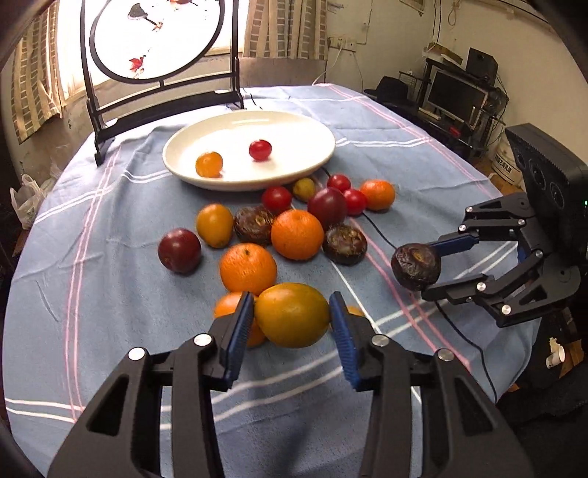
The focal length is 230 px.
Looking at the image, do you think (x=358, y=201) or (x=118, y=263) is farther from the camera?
(x=358, y=201)

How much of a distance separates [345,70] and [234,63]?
3.404 ft

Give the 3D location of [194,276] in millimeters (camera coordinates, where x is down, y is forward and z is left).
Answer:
(30, 184, 85)

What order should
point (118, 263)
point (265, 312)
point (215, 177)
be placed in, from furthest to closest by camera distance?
1. point (215, 177)
2. point (118, 263)
3. point (265, 312)

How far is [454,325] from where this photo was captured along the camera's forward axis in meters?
0.16

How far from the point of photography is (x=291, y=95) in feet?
1.94

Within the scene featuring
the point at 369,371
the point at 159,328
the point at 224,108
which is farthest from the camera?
the point at 224,108

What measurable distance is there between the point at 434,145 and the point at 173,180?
524 mm

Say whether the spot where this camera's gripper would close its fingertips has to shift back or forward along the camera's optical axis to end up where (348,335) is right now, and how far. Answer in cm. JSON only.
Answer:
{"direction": "back", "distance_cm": 4.8}

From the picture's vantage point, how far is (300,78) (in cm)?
103.0

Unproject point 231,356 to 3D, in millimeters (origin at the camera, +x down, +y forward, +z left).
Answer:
(42, 74, 22)

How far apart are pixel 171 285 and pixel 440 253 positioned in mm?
239

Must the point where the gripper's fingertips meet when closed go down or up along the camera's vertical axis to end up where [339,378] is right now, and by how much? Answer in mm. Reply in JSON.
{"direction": "down", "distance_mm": 60}

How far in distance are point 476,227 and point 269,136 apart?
33.6cm

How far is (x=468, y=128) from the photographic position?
762 mm

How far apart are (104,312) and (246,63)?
1.23 m

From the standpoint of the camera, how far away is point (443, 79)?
0.94m

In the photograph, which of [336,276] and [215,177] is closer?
[336,276]

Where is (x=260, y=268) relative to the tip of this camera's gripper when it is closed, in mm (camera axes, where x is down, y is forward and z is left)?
(-16, 30, 22)

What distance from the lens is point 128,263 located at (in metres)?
0.18

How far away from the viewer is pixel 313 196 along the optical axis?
0.722ft

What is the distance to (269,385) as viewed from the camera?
5.10 inches

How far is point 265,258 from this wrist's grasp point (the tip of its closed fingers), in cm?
4.7

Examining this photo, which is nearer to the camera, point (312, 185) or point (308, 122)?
point (312, 185)

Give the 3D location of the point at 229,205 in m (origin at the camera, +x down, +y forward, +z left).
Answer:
(-0.041, 0.248, 0.069)

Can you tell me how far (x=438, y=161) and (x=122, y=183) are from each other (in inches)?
21.96

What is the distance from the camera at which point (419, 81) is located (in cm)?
108.5
